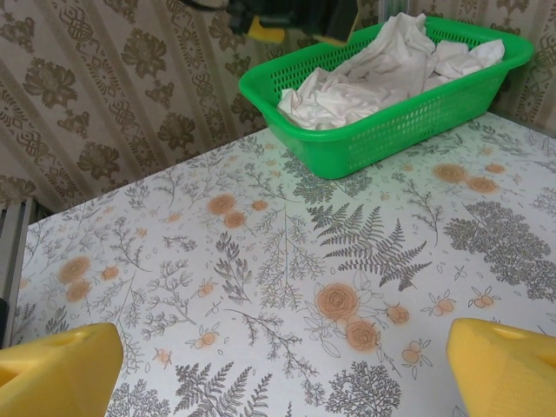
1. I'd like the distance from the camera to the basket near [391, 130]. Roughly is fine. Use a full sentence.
From where the picture was taken, the basket near [391, 130] is about 0.42 m away.
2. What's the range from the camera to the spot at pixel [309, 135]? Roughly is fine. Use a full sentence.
The camera's distance to the spot at pixel [309, 135] comes out to 0.38 m.
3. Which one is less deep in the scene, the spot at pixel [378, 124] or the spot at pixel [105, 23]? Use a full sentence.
Between the spot at pixel [105, 23] and the spot at pixel [378, 124], the nearer to the camera turns out to be the spot at pixel [378, 124].
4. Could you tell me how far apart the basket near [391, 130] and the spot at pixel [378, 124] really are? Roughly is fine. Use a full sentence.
The direct distance between the basket near [391, 130] and the spot at pixel [378, 124] works out to 0.05 m.
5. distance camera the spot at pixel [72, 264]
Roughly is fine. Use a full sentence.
The z-distance from the camera to the spot at pixel [72, 264] is 0.43 m.
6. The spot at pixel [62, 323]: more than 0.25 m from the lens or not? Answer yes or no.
yes
